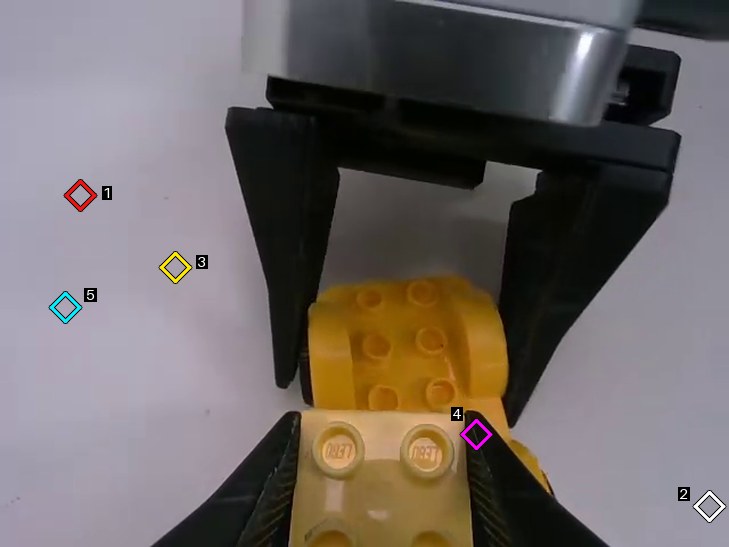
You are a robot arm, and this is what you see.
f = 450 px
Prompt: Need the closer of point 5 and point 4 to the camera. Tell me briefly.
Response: Between point 5 and point 4, the one that comes first in depth is point 4.

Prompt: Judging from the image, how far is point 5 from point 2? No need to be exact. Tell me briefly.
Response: Point 5 and point 2 are 9 in apart.

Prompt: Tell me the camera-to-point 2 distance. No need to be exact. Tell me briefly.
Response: The camera sees point 2 at a depth of 5 in.

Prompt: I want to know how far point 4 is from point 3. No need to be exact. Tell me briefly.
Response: In the real scene, point 4 and point 3 are separated by 5 in, point to point.

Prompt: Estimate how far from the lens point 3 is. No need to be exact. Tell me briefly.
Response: The distance from the camera to point 3 is 7 in.

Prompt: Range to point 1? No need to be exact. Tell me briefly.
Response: Looking through the camera, point 1 is about 7 in away.

